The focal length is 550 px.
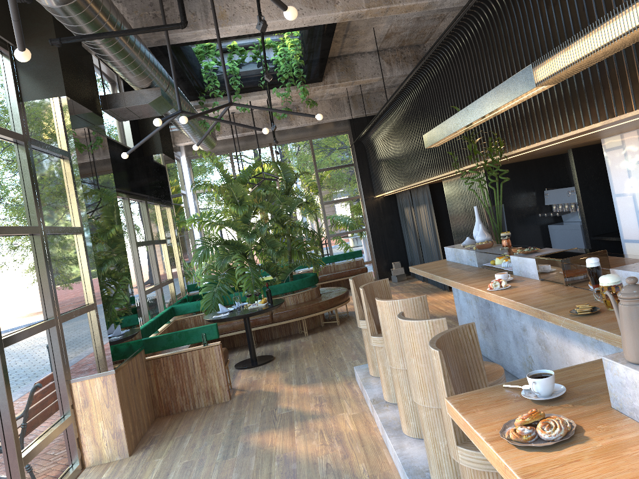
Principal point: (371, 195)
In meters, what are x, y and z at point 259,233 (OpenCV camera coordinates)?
(-1.85, 0.63, 9.10)

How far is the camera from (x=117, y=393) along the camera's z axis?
4.91 meters

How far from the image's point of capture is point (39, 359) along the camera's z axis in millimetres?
4523

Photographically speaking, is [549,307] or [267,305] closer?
[549,307]

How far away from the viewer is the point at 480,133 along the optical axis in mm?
6051

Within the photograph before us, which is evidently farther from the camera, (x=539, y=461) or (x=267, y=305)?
(x=267, y=305)

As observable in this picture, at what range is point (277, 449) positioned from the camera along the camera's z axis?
444 cm

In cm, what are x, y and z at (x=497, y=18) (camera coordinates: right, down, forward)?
(116, -165, 518)

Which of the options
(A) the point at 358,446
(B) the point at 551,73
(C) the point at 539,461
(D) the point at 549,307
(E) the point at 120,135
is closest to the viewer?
(C) the point at 539,461

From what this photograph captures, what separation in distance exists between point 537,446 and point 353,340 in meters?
6.51

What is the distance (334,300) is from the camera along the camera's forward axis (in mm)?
8951

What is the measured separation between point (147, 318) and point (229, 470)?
413cm

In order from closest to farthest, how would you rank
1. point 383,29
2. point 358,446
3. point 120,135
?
1. point 358,446
2. point 120,135
3. point 383,29

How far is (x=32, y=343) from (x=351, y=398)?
2793mm

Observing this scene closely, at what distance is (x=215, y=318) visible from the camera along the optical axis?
7153 millimetres

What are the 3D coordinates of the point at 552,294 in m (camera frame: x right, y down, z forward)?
(1.08, 0.60, 3.33)

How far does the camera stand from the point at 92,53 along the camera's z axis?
5.99m

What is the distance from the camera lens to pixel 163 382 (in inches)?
233

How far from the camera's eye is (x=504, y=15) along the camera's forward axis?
4.97 metres

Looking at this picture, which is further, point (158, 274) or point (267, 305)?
point (158, 274)

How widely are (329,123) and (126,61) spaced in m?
8.57

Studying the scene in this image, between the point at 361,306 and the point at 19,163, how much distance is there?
332cm

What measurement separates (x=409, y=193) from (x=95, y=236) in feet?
24.9
